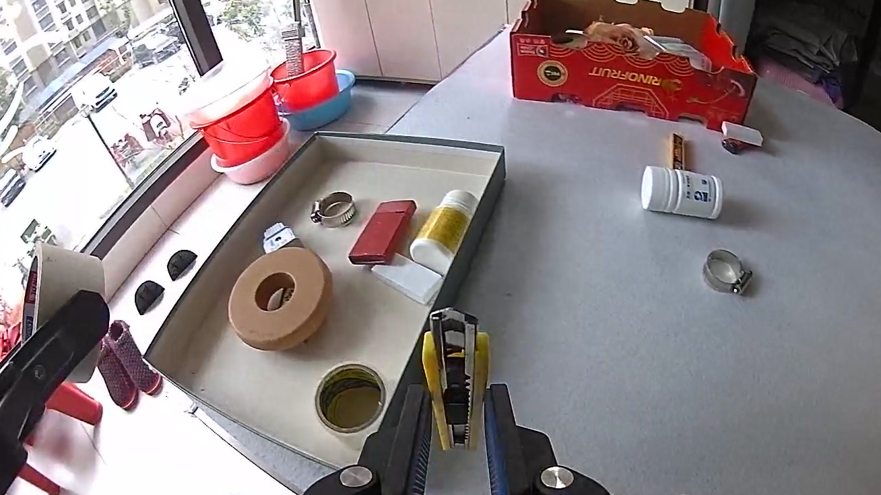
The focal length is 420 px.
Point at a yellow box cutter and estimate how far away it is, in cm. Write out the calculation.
Pixel: (455, 348)
Edges: (426, 379), (487, 379)
Span in the image = 487 − 426 = 61 px
Actual span ≈ 1.7 cm
Depth = focal length × actual span ÷ span in the image = 420 × 1.7 ÷ 61 = 11.7 cm
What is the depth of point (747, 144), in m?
0.376
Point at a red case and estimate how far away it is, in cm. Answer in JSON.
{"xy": [377, 245], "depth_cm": 30.5}
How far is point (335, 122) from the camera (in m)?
1.493
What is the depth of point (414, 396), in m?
0.110
